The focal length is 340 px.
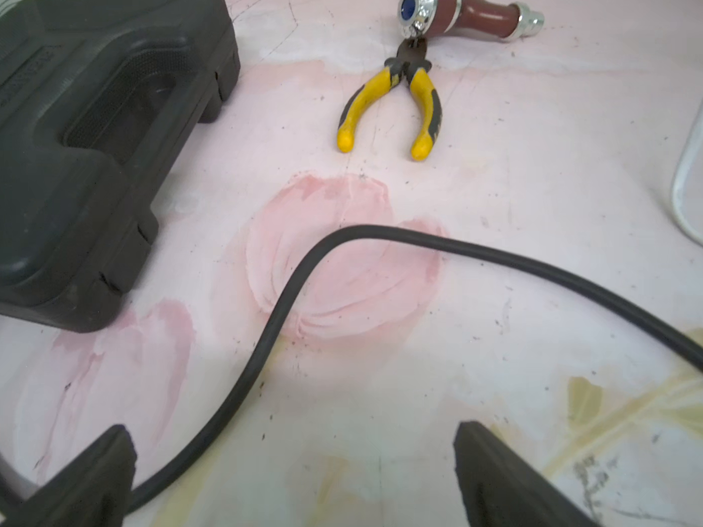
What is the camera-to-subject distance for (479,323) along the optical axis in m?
0.172

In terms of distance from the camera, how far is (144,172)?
0.166 metres

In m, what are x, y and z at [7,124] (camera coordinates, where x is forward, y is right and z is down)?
(0.160, -0.196, -0.074)

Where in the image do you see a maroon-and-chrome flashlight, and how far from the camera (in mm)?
[465, 6], 269 mm

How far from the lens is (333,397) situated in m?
0.155

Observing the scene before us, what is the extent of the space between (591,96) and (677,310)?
0.151 metres

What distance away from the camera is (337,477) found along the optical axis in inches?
5.48

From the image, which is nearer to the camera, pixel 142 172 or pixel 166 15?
pixel 142 172

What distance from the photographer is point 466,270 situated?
0.187m

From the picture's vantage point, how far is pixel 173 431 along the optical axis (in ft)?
0.477

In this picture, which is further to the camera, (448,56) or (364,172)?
(448,56)

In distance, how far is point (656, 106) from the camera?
9.78 inches

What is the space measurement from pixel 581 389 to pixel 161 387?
0.186 metres

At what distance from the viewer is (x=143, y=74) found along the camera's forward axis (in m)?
0.205

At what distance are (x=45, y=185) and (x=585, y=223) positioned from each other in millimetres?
271

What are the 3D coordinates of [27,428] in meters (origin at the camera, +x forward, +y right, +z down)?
(0.144, -0.159, 0.077)

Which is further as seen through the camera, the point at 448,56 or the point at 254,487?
the point at 448,56

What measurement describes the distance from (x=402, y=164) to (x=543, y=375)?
0.134 meters
